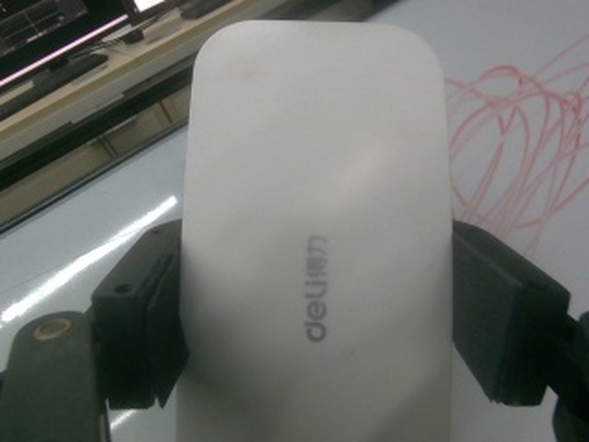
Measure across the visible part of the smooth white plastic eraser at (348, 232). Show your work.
Real size ≈ 5.9 cm
Endpoints: (183, 232), (450, 232)
Apparent size = 450 − 183 = 267 px
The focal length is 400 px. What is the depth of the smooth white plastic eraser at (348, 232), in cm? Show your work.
Depth = focal length × real size ÷ apparent size = 400 × 5.9 ÷ 267 = 8.8 cm
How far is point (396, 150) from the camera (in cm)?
9.0
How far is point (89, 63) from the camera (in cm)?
137.8
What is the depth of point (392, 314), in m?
0.086
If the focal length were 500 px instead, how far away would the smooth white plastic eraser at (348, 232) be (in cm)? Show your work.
Depth = focal length × real size ÷ apparent size = 500 × 5.9 ÷ 267 = 11.0 cm
